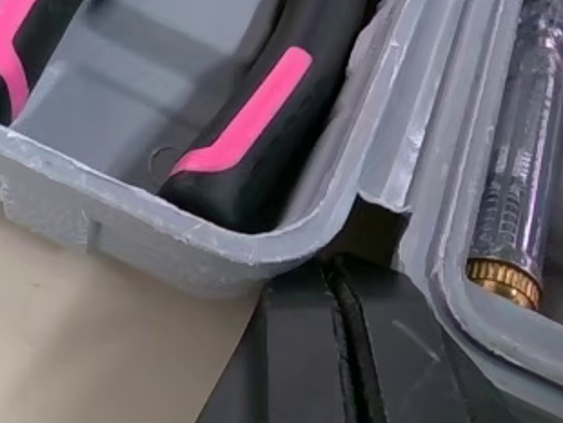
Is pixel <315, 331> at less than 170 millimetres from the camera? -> yes
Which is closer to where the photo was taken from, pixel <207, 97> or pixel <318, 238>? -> pixel <318, 238>
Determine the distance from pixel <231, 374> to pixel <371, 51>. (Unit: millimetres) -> approx. 59 millimetres
